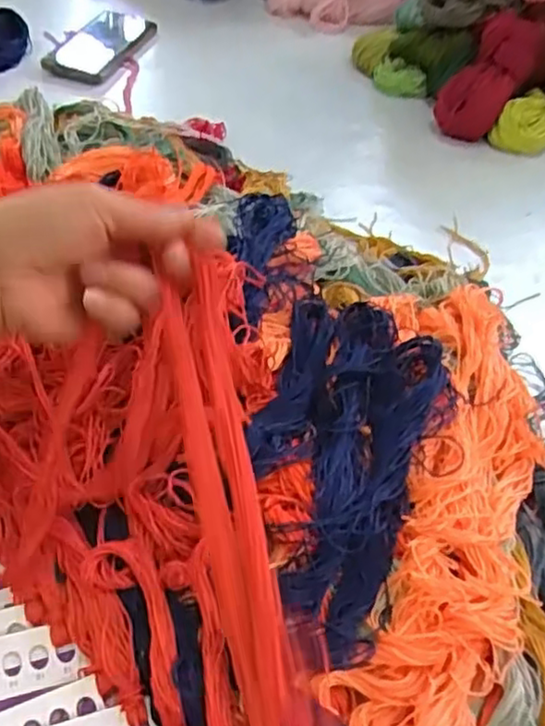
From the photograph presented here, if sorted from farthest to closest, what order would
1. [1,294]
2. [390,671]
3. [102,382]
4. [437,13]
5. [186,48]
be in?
[186,48] → [437,13] → [102,382] → [390,671] → [1,294]

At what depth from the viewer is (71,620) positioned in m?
0.324

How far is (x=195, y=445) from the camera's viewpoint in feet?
1.156

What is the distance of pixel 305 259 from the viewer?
0.460m

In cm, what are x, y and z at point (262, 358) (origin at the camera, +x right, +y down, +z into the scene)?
(-0.6, -0.2, 39.1)

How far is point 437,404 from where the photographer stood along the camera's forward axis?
1.334 ft

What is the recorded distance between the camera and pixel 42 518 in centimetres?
33.6

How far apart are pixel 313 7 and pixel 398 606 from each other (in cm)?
79.3

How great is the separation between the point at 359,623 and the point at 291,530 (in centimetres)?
5.7

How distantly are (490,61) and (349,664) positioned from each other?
25.19 inches

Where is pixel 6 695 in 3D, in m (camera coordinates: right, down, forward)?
(-0.133, 0.166, 0.313)

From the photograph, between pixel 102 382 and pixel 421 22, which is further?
pixel 421 22

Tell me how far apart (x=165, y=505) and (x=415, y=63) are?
62.4 cm

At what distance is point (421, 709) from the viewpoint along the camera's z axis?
305mm

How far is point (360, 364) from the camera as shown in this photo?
1.335 feet

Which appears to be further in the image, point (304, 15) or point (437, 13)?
point (304, 15)

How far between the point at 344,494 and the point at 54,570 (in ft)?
0.532

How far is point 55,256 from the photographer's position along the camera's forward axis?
0.956 feet

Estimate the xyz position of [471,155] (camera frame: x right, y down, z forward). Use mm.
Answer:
(203, -211, 718)

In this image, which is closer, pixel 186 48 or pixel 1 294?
pixel 1 294

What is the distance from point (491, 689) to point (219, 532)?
0.149 m

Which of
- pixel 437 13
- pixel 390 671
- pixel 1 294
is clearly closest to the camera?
pixel 1 294

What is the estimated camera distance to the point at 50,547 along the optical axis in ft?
1.130
